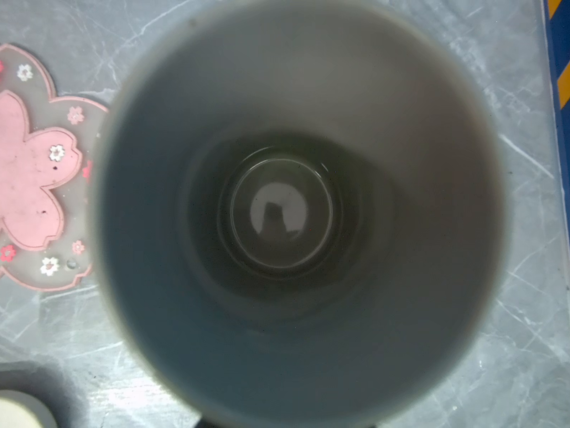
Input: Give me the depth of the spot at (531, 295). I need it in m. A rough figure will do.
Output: 0.18 m
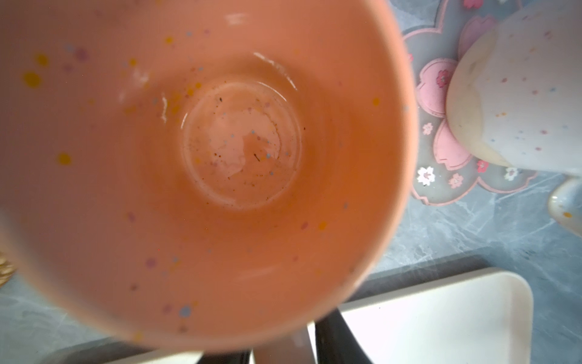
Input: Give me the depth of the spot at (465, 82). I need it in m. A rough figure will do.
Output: 0.13 m
